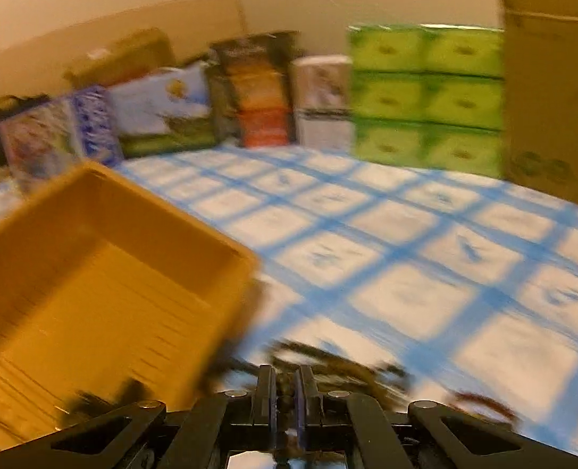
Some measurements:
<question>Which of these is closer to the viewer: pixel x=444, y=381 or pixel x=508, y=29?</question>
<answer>pixel x=444, y=381</answer>
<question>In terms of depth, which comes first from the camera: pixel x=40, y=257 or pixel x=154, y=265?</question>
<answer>pixel x=40, y=257</answer>
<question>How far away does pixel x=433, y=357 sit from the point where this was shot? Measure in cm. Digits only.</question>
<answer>28.4</answer>
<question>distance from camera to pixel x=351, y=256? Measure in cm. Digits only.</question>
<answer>42.8</answer>
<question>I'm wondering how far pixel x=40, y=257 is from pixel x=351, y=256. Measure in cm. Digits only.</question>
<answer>31.6</answer>
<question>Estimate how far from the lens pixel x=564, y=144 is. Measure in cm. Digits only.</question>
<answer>45.6</answer>
